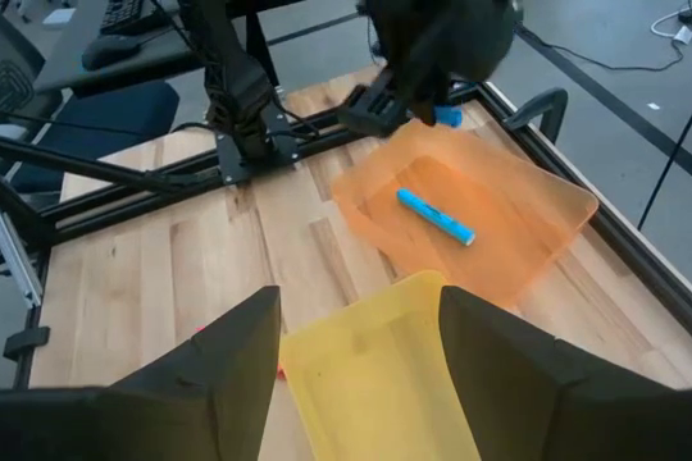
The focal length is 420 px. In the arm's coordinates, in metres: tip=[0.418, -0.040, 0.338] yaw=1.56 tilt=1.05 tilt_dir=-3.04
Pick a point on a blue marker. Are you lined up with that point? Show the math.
Blue marker: at (440, 219)
Spot straight below the gripper: below the picture
Offset right in the picture ≈ 0.072 m
Offset up in the picture ≈ 0.286 m
Picture right, in the arm's axes = (cos(yaw), sin(yaw)) = (cos(1.56), sin(1.56)) = (0.011, 1.000)
Picture up, in the arm's axes = (-sin(yaw), cos(yaw)) = (-1.000, 0.011)
Move = offset right × picture right + offset up × picture up = 0.072 × (0.011, 1.000) + 0.286 × (-1.000, 0.011) = (-0.285, 0.075) m
Goal = tip + move = (0.418, -0.040) + (-0.285, 0.075) = (0.133, 0.035) m
Length of the move = √((-0.285)² + 0.075²) = 0.295 m
Lined up (within 0.02 m)? 0.295 ≥ 0.02, so no
